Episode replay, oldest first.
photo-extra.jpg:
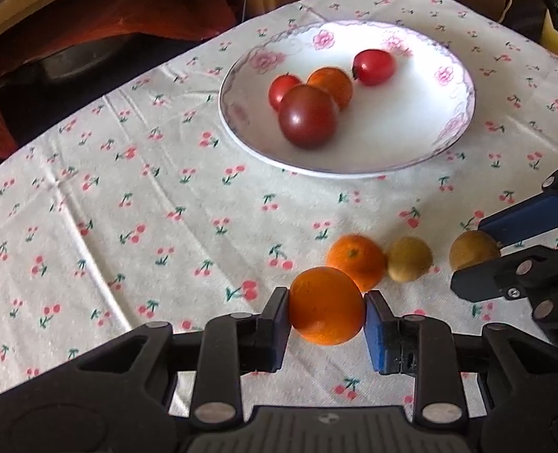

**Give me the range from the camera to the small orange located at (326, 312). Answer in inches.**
6 in

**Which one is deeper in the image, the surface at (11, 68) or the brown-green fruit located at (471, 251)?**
the surface at (11, 68)

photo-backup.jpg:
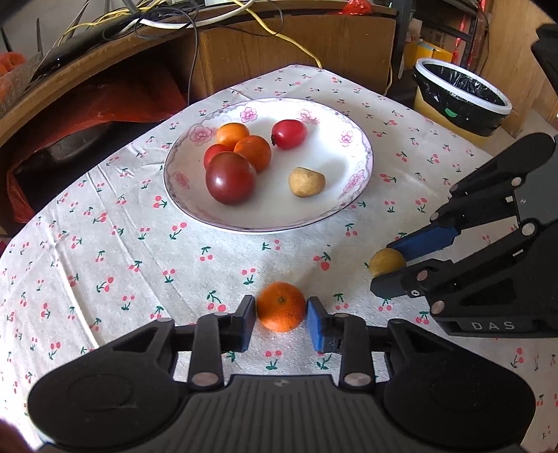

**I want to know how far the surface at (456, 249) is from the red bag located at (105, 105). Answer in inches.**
18 in

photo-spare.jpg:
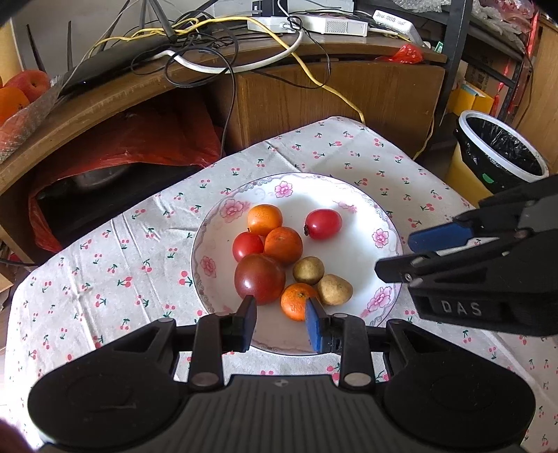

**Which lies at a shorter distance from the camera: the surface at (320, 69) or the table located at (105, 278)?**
the table located at (105, 278)

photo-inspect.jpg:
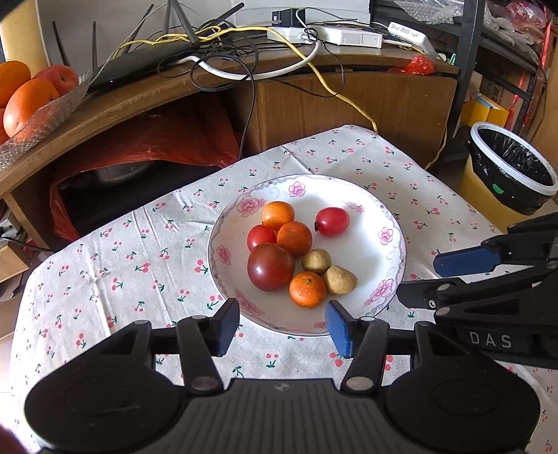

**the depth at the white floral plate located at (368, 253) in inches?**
10 in

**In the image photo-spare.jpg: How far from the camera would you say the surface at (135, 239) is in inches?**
10 in

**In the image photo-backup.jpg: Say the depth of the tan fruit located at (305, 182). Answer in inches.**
8 in

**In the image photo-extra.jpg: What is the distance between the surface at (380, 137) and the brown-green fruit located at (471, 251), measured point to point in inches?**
5 in

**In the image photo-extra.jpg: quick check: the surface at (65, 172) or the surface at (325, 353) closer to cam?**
the surface at (325, 353)

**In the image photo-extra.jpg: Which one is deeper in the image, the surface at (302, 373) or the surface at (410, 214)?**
the surface at (410, 214)

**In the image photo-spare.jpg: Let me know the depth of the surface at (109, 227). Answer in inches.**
10 in

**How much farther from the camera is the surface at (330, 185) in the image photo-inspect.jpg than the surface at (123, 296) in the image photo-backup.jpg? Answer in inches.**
5 in

